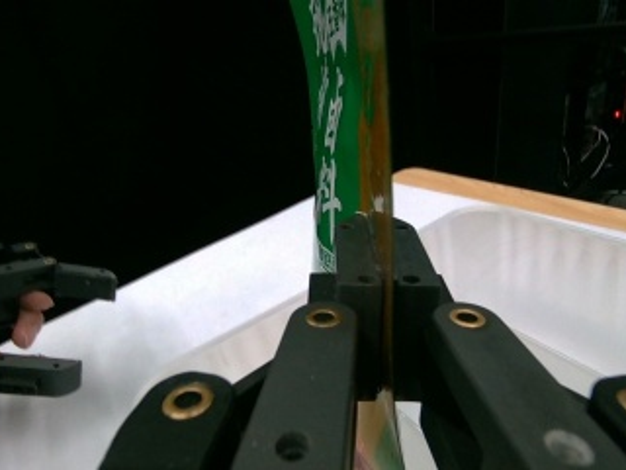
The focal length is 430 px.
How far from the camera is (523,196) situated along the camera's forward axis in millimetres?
501

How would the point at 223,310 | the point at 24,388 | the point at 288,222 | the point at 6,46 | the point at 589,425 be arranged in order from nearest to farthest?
the point at 589,425
the point at 24,388
the point at 223,310
the point at 288,222
the point at 6,46

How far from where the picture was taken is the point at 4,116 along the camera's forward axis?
90.2 cm

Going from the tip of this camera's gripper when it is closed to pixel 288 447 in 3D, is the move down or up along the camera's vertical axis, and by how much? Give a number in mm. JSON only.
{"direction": "down", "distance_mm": 18}

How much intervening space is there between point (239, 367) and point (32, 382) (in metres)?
0.118

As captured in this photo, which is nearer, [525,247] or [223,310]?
[525,247]

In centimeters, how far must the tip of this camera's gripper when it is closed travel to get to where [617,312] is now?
20.8

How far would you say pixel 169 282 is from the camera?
1.516 feet

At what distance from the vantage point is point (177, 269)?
48.5 cm

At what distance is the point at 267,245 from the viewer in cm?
49.1

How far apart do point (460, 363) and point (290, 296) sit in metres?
0.336

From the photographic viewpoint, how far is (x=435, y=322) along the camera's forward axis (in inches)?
2.79

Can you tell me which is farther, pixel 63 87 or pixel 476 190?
pixel 63 87

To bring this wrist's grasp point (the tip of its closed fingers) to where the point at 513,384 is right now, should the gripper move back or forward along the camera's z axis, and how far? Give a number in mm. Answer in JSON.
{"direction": "back", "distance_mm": 57}

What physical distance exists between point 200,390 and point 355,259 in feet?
0.139

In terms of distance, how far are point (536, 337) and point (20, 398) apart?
391 mm

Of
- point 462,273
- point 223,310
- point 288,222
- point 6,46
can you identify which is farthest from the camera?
point 6,46

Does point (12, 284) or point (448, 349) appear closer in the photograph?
point (448, 349)

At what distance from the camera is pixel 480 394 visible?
0.179ft

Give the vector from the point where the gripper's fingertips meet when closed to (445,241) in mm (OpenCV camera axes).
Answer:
(73, -2, 165)

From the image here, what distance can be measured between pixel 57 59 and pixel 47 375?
90.5 centimetres

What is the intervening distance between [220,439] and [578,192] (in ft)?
6.450

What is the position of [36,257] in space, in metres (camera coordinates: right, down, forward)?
(-0.198, 0.016, 0.313)

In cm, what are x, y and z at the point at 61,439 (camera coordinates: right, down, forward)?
(-17.3, 14.1, 30.0)

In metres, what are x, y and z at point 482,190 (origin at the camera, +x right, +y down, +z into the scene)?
(0.217, -0.056, 0.534)

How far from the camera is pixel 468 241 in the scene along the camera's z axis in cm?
27.8

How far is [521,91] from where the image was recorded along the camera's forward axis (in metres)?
1.334
